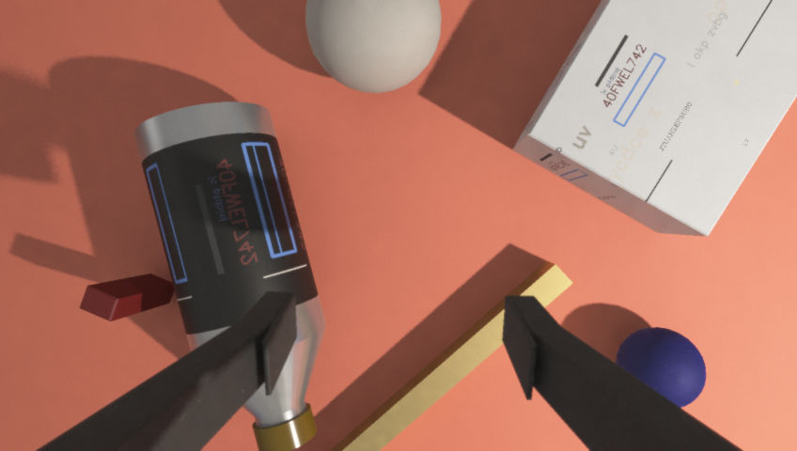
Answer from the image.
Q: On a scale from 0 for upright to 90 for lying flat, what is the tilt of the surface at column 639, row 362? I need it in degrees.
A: 38
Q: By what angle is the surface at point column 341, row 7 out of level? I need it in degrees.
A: 22
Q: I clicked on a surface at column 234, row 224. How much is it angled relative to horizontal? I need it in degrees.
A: 26
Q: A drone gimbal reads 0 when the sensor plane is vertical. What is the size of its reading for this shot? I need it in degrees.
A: 85
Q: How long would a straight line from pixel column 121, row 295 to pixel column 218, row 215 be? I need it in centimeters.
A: 7.3
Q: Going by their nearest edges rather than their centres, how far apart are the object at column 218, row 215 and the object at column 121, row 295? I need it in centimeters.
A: 2.3
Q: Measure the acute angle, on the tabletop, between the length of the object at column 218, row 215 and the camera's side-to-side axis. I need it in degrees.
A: 75
